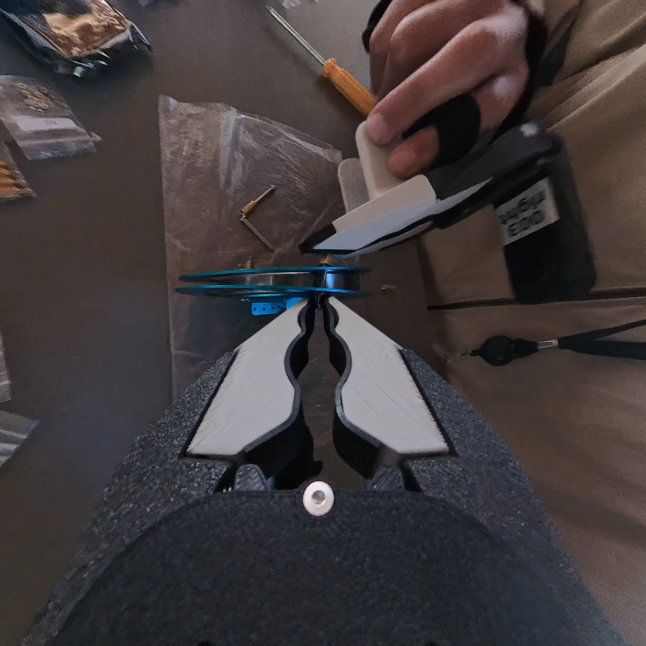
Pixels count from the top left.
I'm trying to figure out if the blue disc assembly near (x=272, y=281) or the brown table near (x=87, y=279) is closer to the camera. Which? Going with the blue disc assembly.
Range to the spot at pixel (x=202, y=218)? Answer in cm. Estimated at 22.5 centimeters.
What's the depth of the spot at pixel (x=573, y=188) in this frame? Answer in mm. Approximately 169 millimeters.
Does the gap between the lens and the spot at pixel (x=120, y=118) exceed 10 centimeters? Yep.
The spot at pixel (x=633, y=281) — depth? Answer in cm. 20.6 centimeters from the camera.
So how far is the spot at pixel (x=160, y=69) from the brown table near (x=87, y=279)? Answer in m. ~0.192 meters
